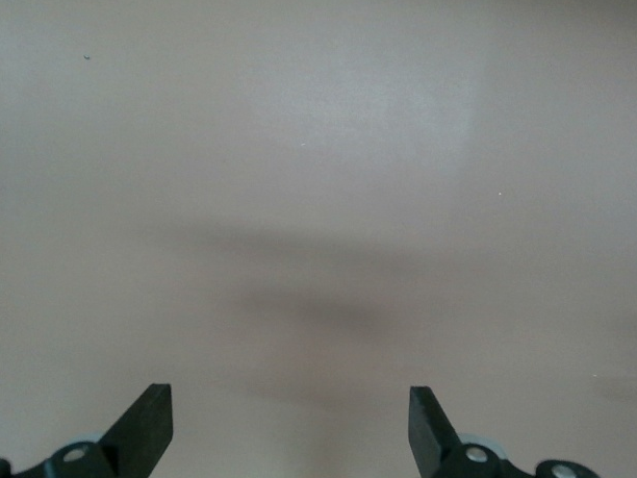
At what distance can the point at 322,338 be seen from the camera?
59.6cm

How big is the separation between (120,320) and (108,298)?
3.7 cm

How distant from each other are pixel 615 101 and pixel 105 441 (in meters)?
0.633

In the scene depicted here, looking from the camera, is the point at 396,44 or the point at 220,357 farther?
the point at 220,357

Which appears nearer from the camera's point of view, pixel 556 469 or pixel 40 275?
pixel 556 469

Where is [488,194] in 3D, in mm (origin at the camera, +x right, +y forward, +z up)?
(228, 541, 60)

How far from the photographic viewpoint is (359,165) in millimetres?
542

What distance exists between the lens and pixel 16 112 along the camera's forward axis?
21.66 inches

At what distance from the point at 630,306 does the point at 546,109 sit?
30.2 cm

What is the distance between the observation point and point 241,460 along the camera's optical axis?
2.119ft

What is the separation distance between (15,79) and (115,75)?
139 millimetres

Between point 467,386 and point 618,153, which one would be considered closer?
point 618,153

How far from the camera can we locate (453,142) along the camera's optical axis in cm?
52.9

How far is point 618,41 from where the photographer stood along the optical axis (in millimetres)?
495

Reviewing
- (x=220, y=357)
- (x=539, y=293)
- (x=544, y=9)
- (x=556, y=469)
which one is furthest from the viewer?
(x=220, y=357)

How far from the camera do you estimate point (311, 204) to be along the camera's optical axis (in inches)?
21.88

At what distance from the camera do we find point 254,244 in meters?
0.571

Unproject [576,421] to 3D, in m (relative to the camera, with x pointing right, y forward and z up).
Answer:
(0.389, 0.602, -0.275)

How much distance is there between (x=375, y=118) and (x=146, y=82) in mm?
307

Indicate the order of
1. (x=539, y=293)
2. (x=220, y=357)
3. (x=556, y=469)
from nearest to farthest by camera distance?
(x=556, y=469)
(x=539, y=293)
(x=220, y=357)

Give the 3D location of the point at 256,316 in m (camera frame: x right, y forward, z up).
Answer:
(-0.091, 0.593, -0.113)

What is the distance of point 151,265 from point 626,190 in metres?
0.661

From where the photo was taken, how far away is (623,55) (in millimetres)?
498
